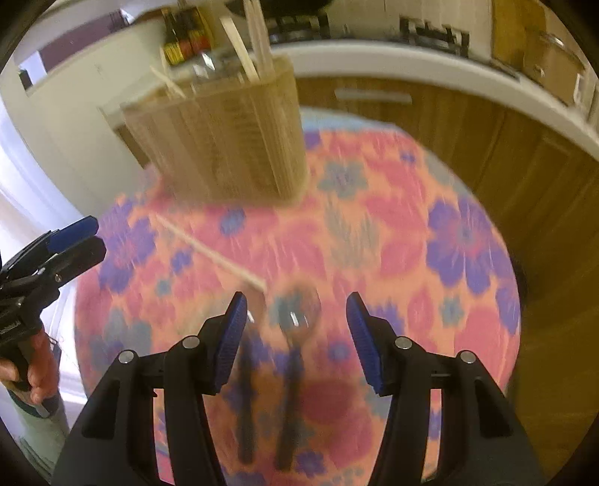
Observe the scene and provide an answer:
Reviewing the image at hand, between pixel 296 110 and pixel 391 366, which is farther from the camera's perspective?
pixel 296 110

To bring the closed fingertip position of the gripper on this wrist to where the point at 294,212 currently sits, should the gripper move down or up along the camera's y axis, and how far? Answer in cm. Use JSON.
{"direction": "up", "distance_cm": 6.9}

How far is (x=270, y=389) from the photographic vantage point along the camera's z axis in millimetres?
158

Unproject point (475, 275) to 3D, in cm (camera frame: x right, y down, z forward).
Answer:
(17.3, 3.1, 17.4)

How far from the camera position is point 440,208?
0.715 ft

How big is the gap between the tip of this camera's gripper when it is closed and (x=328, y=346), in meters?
0.067

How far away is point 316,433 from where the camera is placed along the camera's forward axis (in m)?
0.134

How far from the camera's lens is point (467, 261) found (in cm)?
18.3

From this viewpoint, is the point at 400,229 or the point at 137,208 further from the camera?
the point at 137,208

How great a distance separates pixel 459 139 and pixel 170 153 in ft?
1.737

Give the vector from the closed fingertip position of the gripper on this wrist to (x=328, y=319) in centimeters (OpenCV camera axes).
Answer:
(2.3, 2.6, 5.3)

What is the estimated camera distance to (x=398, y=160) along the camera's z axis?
263mm

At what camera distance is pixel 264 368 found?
0.552ft

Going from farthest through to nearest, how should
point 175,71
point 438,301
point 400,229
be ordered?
point 175,71 → point 400,229 → point 438,301

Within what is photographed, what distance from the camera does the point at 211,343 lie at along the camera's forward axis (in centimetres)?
7.9

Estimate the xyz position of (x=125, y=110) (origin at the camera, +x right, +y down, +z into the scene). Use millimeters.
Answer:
(-181, -139, 159)

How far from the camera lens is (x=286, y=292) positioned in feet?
0.657

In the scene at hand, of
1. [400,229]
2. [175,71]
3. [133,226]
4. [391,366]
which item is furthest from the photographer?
[175,71]

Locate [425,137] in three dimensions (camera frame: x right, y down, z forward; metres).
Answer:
(0.267, -0.223, 0.397)

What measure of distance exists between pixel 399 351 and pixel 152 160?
0.990ft

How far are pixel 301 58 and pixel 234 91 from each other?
27.1cm

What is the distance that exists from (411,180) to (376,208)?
6.6cm

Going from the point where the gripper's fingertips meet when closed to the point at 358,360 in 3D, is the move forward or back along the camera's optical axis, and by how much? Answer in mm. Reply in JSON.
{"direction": "forward", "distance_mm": 32}

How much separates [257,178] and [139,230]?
0.201 m

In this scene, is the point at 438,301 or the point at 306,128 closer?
the point at 438,301

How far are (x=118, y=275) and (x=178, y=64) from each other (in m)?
0.796

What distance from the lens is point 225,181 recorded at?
229 millimetres
